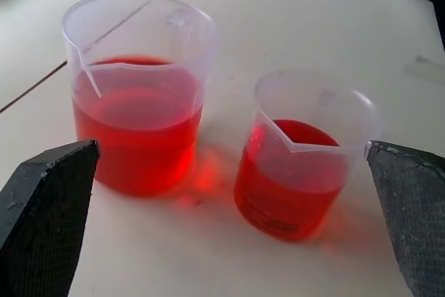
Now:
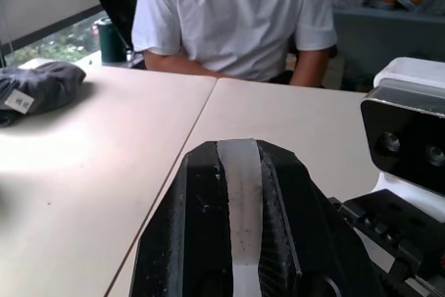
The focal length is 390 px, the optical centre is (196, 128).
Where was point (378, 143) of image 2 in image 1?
moved
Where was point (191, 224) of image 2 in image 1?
on the gripper
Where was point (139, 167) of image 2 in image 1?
out of view
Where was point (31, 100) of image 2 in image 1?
out of view
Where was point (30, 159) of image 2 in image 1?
out of view
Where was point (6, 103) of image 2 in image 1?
out of view
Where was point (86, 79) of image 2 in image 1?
out of view
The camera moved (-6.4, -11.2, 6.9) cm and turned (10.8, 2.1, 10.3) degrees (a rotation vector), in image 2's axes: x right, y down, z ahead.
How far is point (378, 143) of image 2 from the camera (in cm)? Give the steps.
Same point in image 1: it moved, so can't triangulate
Estimated depth ≈ 16.2 cm
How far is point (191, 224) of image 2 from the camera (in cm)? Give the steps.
Same point in image 1: it moves with the camera, so can't triangulate
Estimated depth ≈ 6.4 cm
